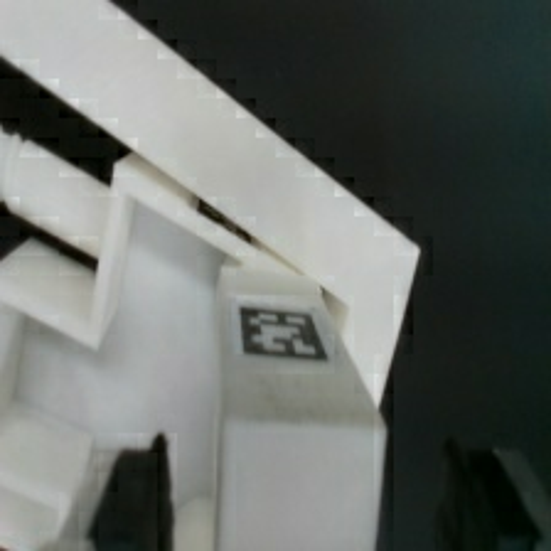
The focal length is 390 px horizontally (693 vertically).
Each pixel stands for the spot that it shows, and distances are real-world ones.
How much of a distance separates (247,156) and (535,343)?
14.7 centimetres

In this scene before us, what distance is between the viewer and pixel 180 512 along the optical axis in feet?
0.538

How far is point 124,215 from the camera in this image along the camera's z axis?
124mm

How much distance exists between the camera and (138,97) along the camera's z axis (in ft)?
0.379

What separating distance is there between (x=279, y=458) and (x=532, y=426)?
17.1 centimetres

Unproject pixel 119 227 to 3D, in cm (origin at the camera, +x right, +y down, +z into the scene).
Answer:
(-5.0, -0.8, 12.2)

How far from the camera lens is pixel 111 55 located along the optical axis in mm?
113

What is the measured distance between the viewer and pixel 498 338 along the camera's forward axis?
0.178 meters

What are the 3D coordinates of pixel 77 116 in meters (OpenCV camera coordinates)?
(-0.072, -0.031, 0.139)

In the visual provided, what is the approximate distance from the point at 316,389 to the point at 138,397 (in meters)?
0.101

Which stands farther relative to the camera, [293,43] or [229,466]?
[293,43]

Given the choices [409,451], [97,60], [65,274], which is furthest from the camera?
[409,451]

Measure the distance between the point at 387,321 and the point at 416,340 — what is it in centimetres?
4.2

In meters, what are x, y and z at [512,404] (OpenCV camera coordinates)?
(0.110, 0.035, 0.184)

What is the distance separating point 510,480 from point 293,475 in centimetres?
4.4

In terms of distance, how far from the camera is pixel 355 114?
6.09 inches

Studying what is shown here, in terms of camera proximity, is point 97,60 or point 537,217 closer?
point 97,60

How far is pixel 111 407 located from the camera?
15.4 cm

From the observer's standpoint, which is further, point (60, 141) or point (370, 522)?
point (60, 141)

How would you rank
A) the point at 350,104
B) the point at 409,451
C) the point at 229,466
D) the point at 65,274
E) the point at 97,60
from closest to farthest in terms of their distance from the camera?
the point at 229,466
the point at 97,60
the point at 65,274
the point at 350,104
the point at 409,451

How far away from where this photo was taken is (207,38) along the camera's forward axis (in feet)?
0.467

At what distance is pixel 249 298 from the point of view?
10.8cm
